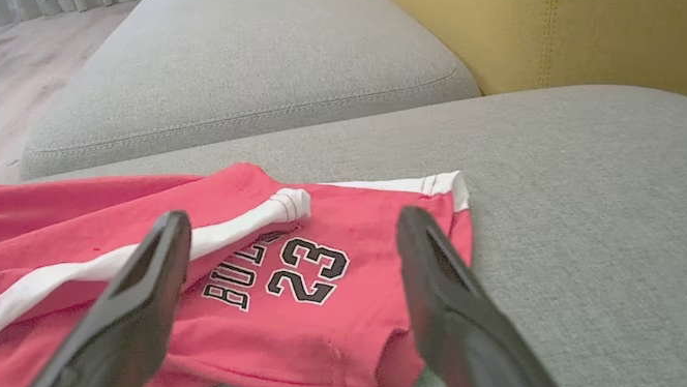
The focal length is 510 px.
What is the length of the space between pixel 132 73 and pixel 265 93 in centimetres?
20.0

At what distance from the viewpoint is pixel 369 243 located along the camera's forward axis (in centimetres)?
25.1

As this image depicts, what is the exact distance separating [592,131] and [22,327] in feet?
1.156

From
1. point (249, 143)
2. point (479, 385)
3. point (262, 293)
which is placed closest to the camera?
point (479, 385)

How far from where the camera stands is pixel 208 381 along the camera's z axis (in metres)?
0.193

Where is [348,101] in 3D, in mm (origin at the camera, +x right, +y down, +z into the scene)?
(4, -101, 564)

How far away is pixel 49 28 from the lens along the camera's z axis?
2.845 m

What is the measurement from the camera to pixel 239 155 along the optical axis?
0.378 meters

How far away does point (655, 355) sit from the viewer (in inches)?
7.89

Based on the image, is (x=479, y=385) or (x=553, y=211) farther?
(x=553, y=211)

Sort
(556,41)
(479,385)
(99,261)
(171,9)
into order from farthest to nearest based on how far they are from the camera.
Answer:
1. (171,9)
2. (556,41)
3. (99,261)
4. (479,385)

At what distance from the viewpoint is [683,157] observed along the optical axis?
0.320m

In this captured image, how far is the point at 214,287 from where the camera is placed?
0.770 feet

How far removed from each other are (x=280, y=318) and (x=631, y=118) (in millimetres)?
300

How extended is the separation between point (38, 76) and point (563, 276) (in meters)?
2.303

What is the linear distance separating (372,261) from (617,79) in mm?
437

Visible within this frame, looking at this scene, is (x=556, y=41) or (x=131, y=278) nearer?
(x=131, y=278)

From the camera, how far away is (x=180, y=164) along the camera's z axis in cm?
37.6

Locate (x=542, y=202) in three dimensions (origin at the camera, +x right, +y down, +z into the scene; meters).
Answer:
(0.105, 0.005, 0.285)

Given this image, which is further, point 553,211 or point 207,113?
point 207,113

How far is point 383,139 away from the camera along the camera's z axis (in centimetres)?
37.5

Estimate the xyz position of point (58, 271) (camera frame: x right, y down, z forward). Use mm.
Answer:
(-118, 33, 201)

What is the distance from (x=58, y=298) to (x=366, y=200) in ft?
0.514
